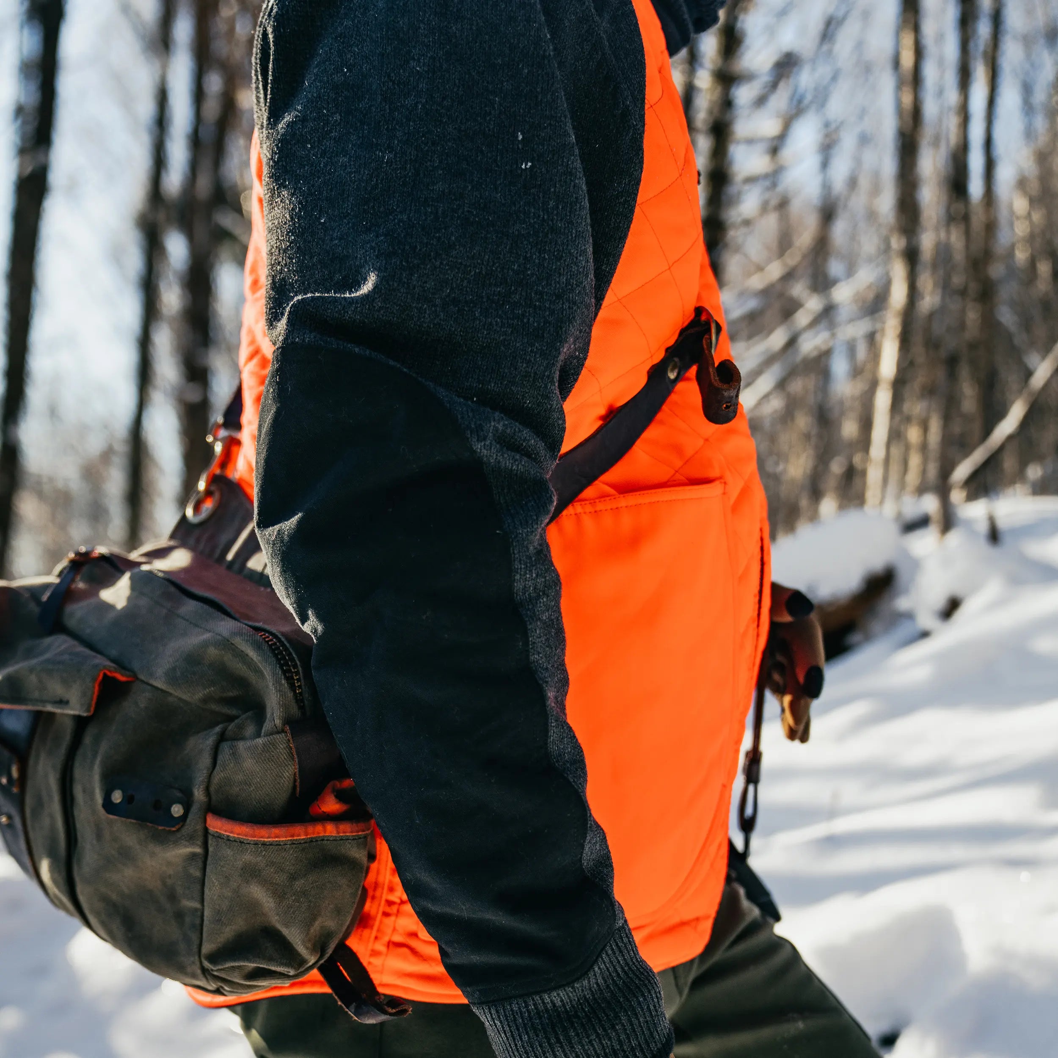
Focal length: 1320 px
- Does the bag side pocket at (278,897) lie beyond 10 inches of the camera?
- Yes.
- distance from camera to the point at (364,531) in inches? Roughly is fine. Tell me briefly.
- 28 inches, roughly.
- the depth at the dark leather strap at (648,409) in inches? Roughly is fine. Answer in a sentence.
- It's roughly 35 inches from the lens.
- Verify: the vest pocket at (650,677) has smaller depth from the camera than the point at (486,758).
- No.
